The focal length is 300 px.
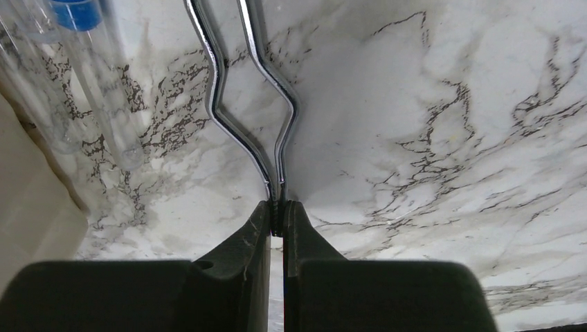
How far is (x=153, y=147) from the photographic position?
137 millimetres

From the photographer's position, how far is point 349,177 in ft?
0.434

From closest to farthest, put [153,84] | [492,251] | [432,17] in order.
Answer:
[432,17] → [153,84] → [492,251]

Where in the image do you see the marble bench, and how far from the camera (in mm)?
[450, 139], 108 mm

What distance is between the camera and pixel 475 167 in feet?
0.383

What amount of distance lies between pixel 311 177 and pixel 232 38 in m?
0.068

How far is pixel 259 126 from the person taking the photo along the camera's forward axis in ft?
0.387

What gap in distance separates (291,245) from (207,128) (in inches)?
2.46

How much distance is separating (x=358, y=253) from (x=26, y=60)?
0.590 feet

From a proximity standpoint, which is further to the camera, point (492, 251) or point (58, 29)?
point (492, 251)

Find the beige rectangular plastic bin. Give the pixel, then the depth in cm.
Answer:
(31, 214), 14.1 cm

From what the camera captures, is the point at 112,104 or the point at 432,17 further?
the point at 112,104

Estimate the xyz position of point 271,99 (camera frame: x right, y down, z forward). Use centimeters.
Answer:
(-0.9, -2.5, 10.7)

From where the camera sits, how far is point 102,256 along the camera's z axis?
0.257 meters

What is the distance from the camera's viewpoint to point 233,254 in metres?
0.081

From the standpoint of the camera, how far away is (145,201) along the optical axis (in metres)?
0.176

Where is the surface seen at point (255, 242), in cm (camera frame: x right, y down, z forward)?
(-1.2, 2.2, 9.1)

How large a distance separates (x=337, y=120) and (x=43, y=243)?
160 millimetres

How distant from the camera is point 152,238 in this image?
0.698 ft

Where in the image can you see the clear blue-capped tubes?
(104, 104)
